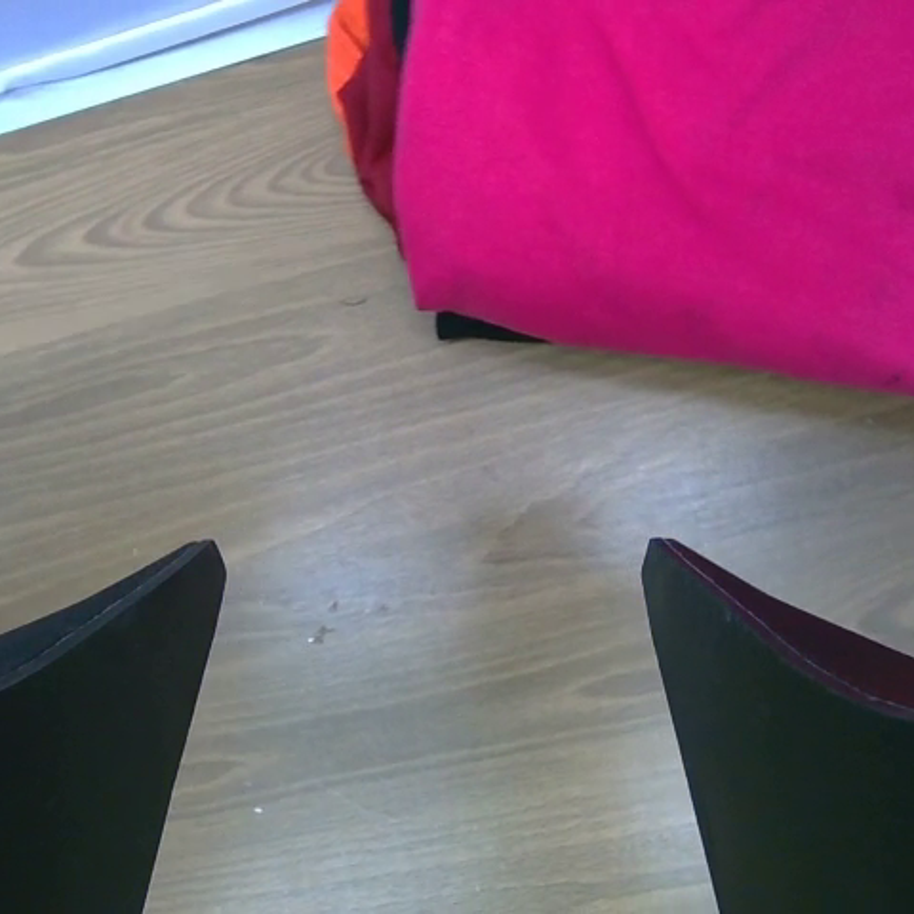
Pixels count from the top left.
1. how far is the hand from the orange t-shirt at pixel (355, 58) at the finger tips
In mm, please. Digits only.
251
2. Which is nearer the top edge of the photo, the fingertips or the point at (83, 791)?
the fingertips
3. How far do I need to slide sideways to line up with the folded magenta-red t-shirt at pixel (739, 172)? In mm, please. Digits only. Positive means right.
+96
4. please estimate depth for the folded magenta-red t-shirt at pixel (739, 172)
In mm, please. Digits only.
234
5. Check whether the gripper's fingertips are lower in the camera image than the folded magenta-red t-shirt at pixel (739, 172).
yes
